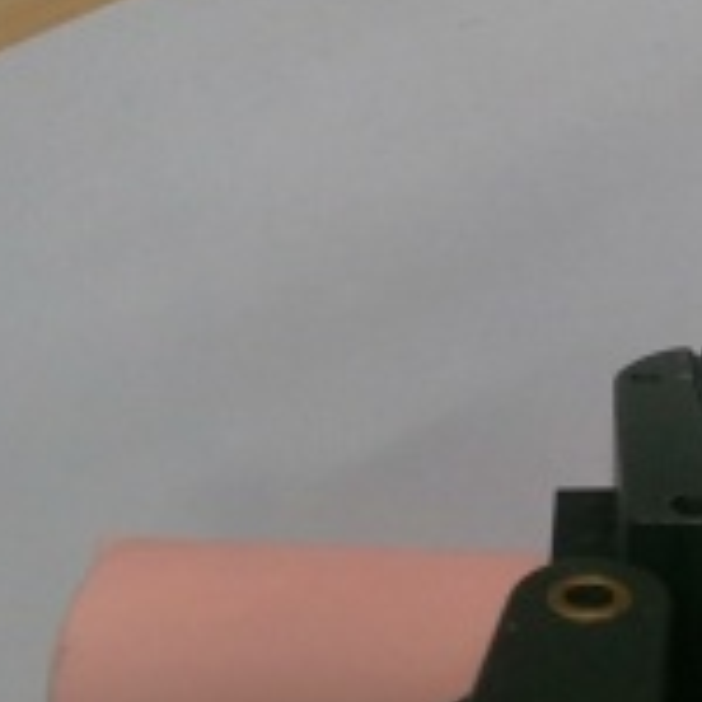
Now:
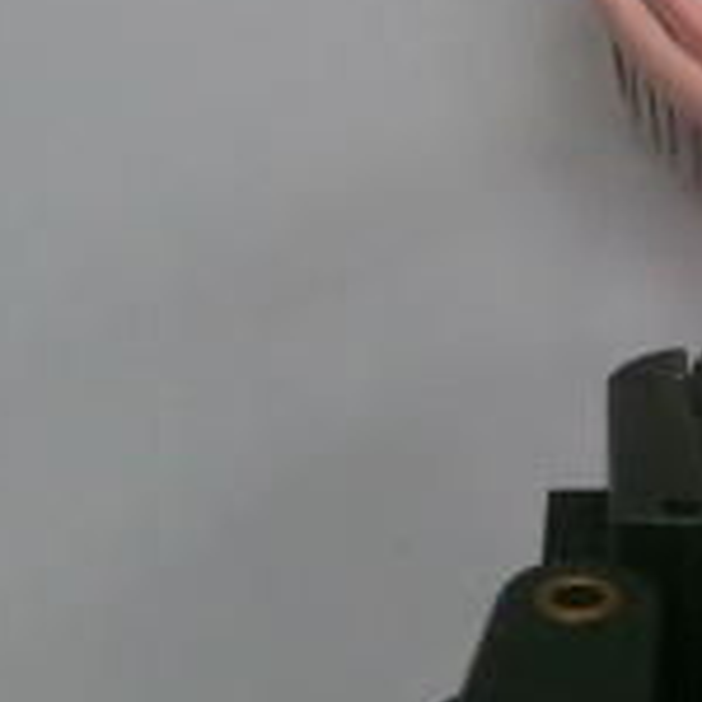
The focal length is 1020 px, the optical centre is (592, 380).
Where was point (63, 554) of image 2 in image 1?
out of view
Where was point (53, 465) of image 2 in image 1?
out of view
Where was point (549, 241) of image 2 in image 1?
out of view
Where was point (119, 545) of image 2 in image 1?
out of view
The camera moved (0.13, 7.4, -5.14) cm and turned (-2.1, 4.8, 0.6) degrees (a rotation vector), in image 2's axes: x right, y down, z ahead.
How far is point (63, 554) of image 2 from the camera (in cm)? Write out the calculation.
Same point in image 1: out of view, so can't triangulate
Depth ≈ 15.1 cm
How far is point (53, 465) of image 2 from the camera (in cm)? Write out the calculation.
Same point in image 1: out of view, so can't triangulate
Depth ≈ 15.8 cm
